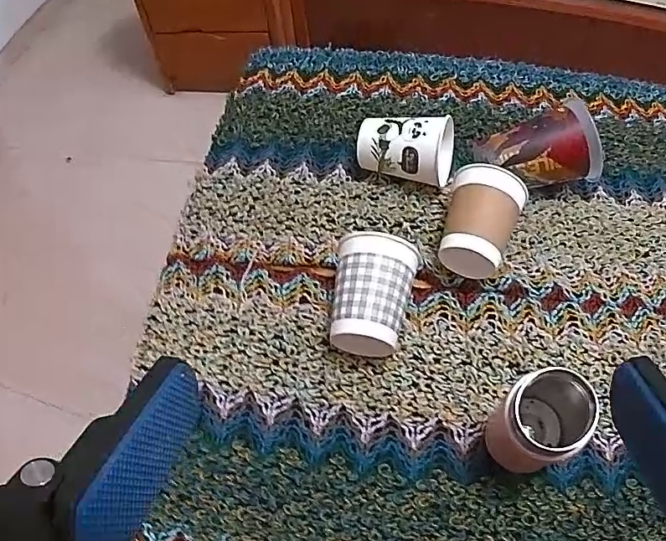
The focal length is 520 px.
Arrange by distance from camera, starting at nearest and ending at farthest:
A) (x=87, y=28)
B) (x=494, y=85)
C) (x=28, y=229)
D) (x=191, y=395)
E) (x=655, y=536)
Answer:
1. (x=191, y=395)
2. (x=655, y=536)
3. (x=494, y=85)
4. (x=28, y=229)
5. (x=87, y=28)

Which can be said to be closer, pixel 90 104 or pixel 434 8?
pixel 434 8

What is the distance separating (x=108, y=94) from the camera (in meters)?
1.64

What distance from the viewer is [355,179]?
525mm

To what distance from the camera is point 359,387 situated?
418 millimetres

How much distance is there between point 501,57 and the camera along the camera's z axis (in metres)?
1.35

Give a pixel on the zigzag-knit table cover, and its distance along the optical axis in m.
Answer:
(364, 512), 0.368 m

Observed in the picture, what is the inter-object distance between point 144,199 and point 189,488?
1.14 metres

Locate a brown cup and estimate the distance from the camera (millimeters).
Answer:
(479, 221), 412 millimeters

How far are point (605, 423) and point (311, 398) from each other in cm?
24.6

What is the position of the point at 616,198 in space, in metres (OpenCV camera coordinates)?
(0.297, -0.071, 0.479)

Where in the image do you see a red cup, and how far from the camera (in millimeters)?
(544,158), 445 millimeters

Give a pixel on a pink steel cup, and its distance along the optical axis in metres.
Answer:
[540, 419], 0.377 metres

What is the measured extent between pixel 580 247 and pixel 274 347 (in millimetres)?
302

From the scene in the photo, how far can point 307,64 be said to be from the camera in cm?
62.3

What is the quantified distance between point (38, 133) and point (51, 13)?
890 millimetres

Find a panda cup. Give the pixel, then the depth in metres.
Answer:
(407, 150), 0.469 metres

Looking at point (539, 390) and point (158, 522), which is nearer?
point (539, 390)

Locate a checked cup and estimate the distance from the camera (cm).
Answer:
(370,293), 39.4 cm

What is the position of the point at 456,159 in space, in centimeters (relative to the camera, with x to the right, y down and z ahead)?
(13.0, -11.7, 52.4)

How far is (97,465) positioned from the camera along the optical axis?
8.0 centimetres

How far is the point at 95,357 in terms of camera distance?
1.16 metres

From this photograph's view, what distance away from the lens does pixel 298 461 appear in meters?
0.39
